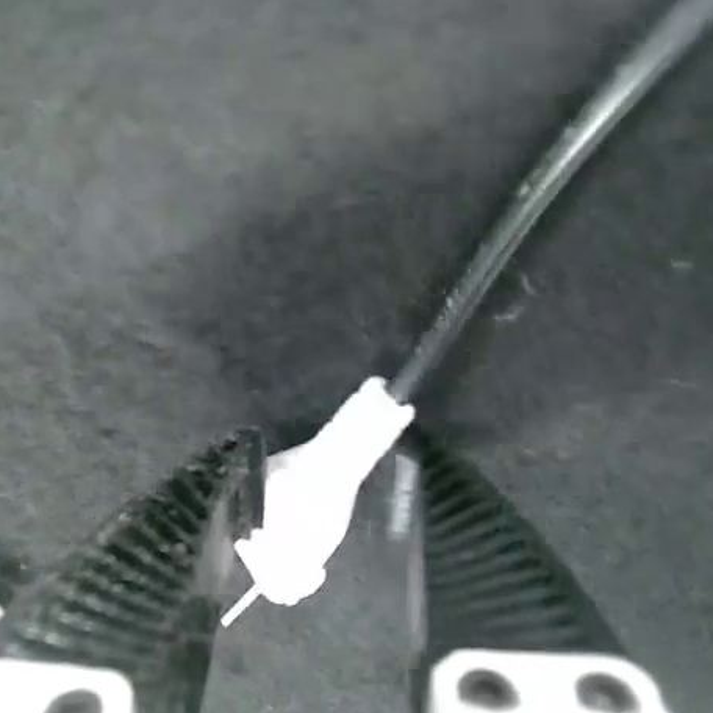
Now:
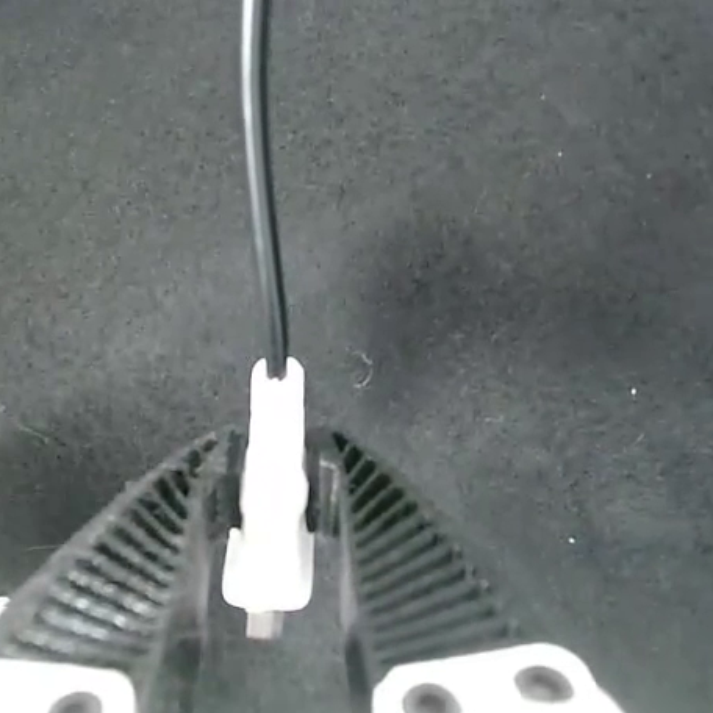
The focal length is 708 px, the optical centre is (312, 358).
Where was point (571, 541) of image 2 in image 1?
out of view
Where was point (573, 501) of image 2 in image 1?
out of view
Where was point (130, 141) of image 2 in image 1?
out of view
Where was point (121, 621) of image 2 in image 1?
moved
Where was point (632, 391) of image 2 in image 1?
out of view
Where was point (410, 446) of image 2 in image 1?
[547, 404]
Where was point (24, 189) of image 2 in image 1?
out of view
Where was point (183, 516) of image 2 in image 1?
on the gripper
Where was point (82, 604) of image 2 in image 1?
moved
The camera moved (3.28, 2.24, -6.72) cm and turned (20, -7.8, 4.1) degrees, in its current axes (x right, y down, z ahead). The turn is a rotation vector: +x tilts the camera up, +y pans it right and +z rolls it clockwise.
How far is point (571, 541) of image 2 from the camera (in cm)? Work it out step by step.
Same point in image 1: out of view, so can't triangulate
Depth by eye ≈ 16.3 cm
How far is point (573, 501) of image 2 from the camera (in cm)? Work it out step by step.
Same point in image 1: out of view, so can't triangulate
Depth by eye ≈ 16.2 cm
